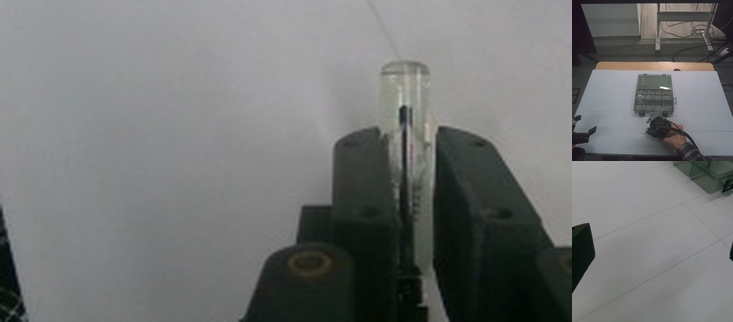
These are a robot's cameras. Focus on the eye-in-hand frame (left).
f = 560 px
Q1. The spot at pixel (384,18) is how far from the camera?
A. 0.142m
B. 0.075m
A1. A

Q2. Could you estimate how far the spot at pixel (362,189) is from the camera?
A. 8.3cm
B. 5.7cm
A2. A

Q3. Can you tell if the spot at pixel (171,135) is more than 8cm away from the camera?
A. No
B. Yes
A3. B

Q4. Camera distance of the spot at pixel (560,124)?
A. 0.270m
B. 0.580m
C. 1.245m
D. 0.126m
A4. D

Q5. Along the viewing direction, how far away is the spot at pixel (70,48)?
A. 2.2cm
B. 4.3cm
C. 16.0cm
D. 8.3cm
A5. C

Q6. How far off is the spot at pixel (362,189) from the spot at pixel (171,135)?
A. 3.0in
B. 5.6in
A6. A

